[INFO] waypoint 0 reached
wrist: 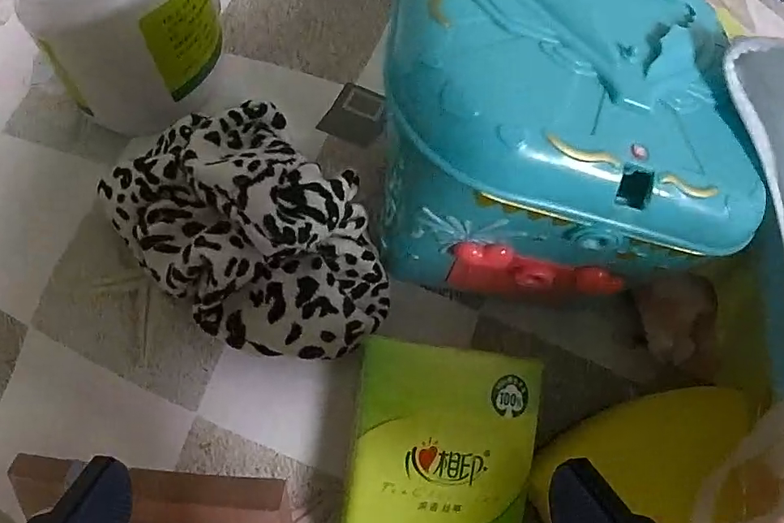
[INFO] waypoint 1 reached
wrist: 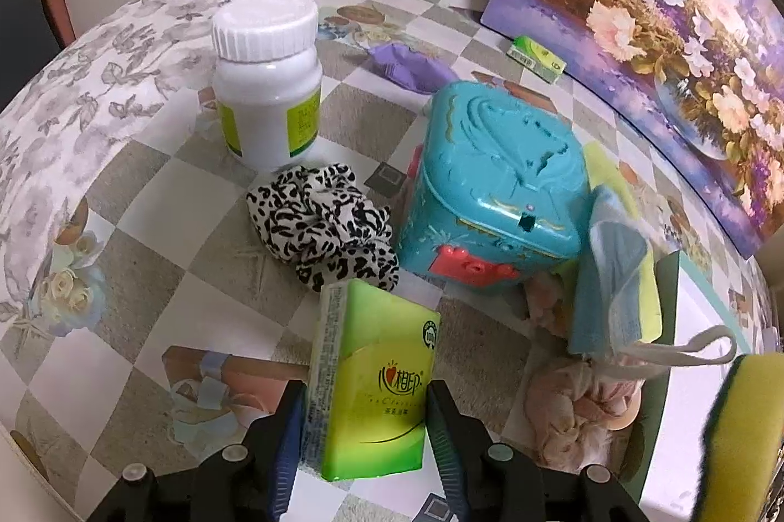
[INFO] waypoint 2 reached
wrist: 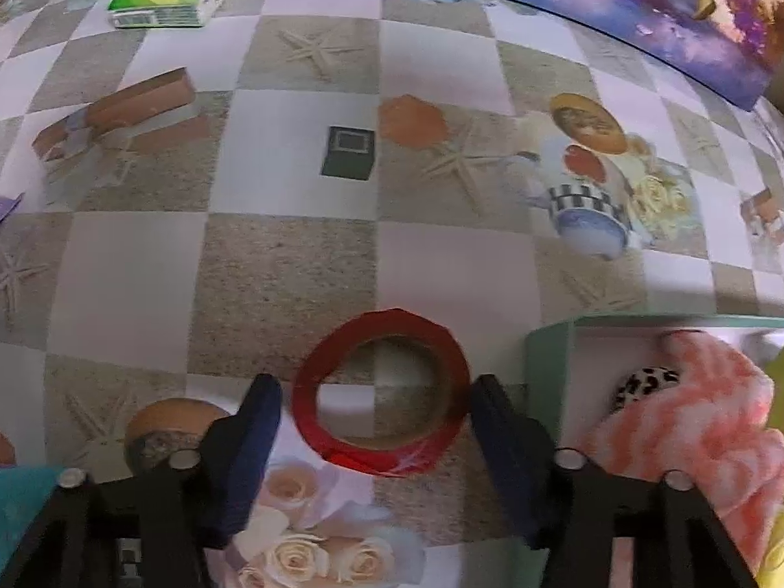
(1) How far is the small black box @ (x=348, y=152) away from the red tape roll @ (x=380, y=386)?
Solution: 94 mm
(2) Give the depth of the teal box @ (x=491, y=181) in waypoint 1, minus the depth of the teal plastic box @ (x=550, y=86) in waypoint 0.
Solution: 46 mm
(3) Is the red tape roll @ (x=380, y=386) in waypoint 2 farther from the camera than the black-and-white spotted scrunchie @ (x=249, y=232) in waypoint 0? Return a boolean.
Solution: true
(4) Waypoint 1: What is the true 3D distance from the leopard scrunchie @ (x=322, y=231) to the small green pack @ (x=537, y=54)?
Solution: 340 mm
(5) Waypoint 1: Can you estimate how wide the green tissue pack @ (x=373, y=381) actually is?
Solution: 41 mm
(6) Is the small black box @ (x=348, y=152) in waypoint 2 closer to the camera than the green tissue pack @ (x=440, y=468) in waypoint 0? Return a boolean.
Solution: false
